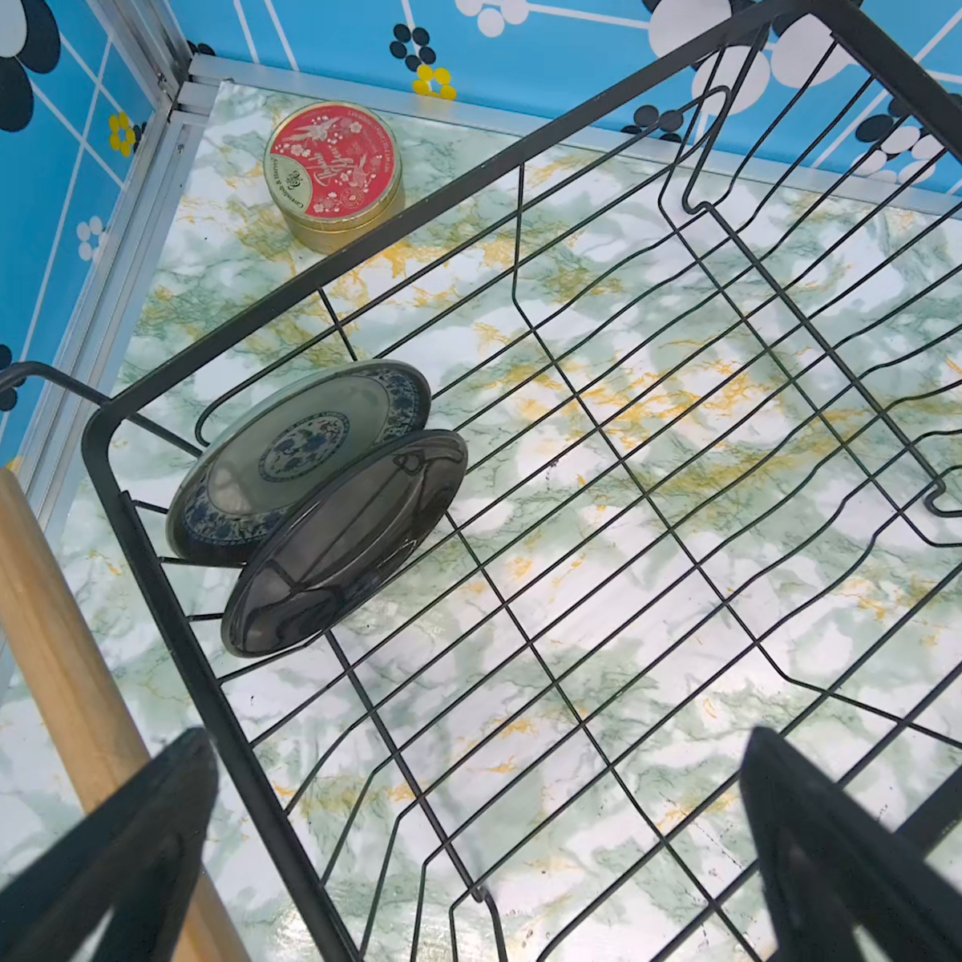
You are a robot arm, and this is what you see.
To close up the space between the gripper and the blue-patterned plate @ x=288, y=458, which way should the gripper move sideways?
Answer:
left
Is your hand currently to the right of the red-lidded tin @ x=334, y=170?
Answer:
Yes.
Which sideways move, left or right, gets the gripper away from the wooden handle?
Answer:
right
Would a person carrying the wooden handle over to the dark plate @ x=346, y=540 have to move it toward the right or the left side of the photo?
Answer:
right
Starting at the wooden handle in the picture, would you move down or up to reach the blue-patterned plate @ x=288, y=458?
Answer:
up
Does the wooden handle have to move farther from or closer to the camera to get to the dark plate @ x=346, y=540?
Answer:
farther
